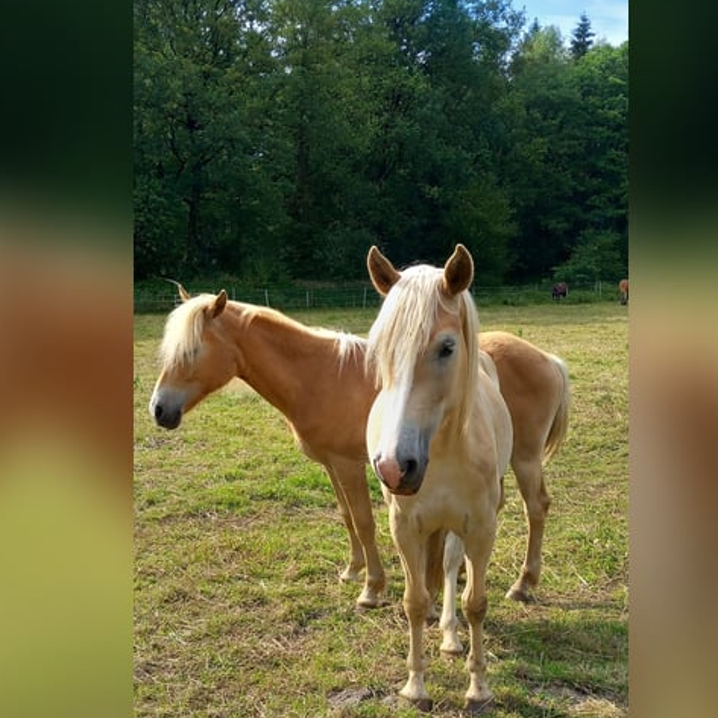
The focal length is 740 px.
The palomino horse seen at column 439, row 440 measures 1.5 feet across.
